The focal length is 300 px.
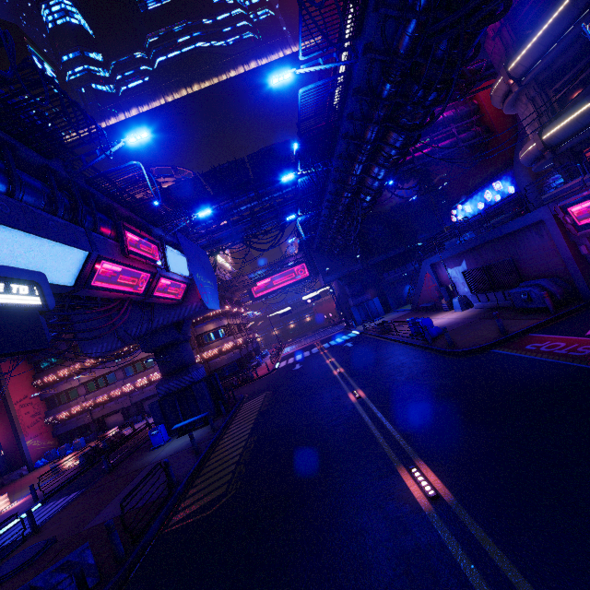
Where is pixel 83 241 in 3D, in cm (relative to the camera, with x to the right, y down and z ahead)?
(-752, -192, 1049)

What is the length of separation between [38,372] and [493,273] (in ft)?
161

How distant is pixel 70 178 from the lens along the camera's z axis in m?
11.0

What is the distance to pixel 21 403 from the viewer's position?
3350cm

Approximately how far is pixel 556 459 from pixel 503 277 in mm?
14383

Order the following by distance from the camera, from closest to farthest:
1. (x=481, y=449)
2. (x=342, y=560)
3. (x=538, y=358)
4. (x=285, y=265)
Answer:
(x=342, y=560)
(x=481, y=449)
(x=538, y=358)
(x=285, y=265)

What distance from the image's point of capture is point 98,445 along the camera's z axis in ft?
79.4

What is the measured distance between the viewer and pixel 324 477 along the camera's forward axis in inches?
330

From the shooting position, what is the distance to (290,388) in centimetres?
2108

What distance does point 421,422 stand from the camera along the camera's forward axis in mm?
9180

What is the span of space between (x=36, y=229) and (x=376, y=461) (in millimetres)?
11706

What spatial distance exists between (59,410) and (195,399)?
2715 centimetres

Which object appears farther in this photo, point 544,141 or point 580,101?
point 544,141

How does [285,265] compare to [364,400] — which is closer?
[364,400]

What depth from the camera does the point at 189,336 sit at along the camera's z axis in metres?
23.9

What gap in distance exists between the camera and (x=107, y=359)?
36.4 meters

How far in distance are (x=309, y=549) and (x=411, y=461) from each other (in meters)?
3.21

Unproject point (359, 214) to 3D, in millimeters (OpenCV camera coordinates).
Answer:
(5498, -6921, 25312)

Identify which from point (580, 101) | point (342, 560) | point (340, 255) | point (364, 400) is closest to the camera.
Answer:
point (342, 560)

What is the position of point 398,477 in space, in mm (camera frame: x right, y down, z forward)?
(2510, 4407, 7141)

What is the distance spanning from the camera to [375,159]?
17.3m

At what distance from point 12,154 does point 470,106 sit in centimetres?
3776

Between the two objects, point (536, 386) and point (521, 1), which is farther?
point (521, 1)
